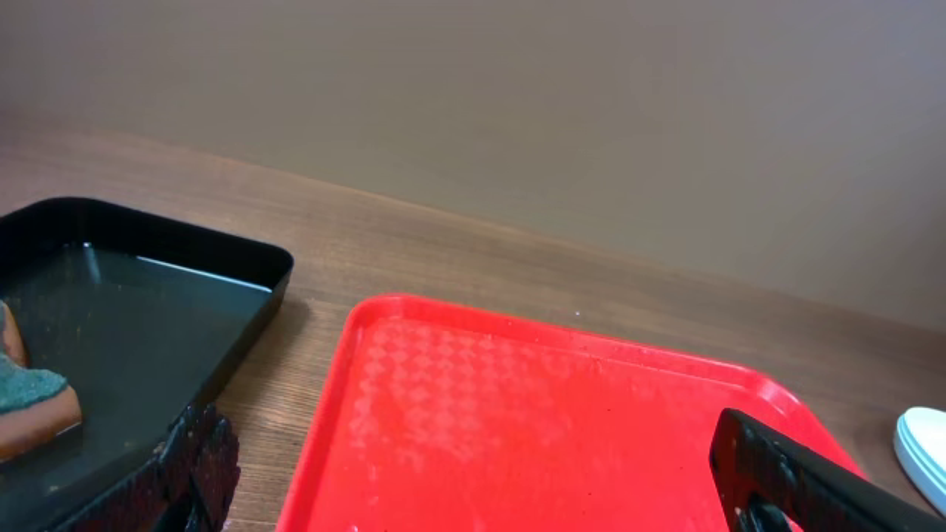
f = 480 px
Query: How much more forward travel do the fingers need to be level with the red tray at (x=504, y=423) (millimetres)? Digits only.
Result: 179
Query: right of the claw: the red tray?
Result: Yes
